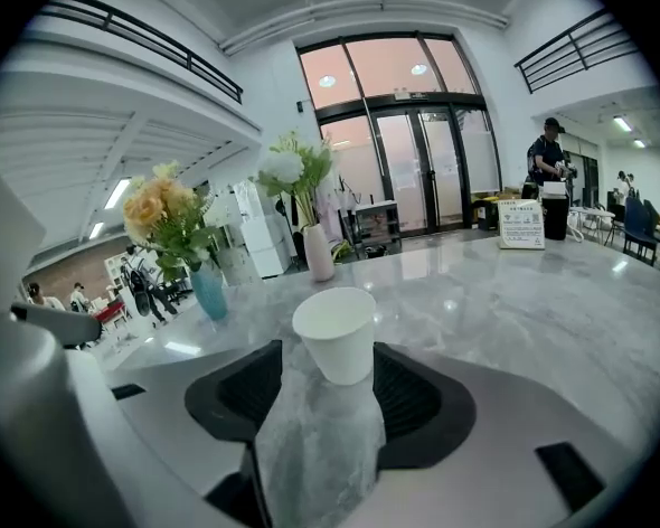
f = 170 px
Prompt: From the camera's point of view, which is nearer: pixel (x=200, y=345) or pixel (x=387, y=245)?
Response: pixel (x=200, y=345)

Prompt: please estimate depth for pixel (x=370, y=148)
(in m) Just the number.
Response: 2.66

Prompt: Along the viewing direction, how far away is pixel (x=292, y=265) (m)? Just the number.
Response: 3.08

